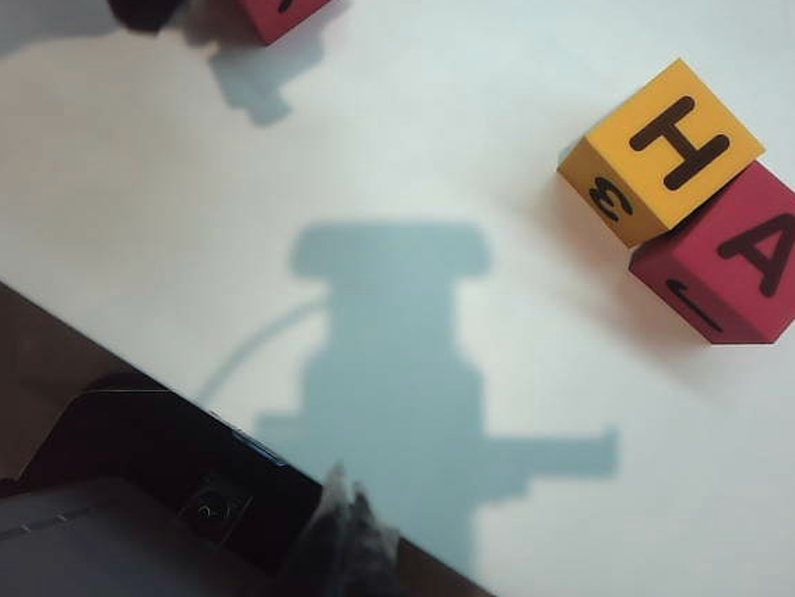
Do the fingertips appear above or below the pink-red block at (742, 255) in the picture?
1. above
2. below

2.

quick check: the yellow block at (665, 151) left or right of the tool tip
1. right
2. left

1.

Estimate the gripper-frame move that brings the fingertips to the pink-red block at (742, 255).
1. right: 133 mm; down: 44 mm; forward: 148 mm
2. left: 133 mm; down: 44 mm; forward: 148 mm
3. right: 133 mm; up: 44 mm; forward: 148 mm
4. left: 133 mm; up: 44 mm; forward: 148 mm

1.

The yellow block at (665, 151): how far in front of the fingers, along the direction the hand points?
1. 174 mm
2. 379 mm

1.

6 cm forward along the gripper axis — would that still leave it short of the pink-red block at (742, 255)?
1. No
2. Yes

2.

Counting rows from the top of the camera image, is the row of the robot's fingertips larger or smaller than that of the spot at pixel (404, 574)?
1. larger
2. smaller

2.

